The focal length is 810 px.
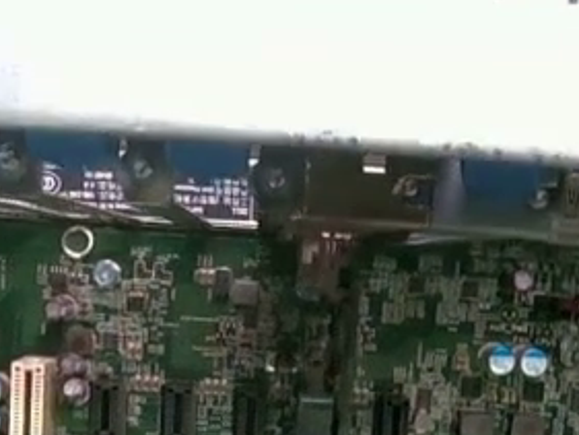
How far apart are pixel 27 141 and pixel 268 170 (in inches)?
1.38

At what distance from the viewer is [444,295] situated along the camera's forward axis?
23.6 cm

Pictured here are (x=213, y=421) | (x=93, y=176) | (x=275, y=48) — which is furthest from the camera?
(x=213, y=421)

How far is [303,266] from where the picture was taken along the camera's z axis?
23.4cm

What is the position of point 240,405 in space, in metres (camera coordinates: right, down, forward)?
(-0.014, 0.053, 0.227)

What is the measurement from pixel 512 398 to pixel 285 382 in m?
0.067

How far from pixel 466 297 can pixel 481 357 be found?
0.018 meters

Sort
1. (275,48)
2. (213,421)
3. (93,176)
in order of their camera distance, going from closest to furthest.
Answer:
(275,48), (93,176), (213,421)

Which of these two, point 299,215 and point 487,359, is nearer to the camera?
point 299,215

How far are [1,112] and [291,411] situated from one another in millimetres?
165

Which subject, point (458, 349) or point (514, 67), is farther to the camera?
point (458, 349)

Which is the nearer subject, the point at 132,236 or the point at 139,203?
the point at 139,203

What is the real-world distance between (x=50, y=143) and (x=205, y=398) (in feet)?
0.438

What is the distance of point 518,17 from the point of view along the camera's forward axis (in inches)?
3.41

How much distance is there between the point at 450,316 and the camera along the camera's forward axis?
23.5 centimetres

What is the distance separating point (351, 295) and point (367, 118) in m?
0.153

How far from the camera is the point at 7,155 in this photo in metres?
0.124

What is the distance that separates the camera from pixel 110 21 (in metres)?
0.084

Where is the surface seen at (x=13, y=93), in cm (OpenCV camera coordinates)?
(-2.8, -1.2, 8.4)

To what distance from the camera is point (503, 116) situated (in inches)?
3.39

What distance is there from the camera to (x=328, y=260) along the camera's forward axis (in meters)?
0.232

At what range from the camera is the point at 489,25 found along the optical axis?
0.086 metres

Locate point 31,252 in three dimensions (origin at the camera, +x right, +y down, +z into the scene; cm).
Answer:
(-7.3, 1.0, 23.3)
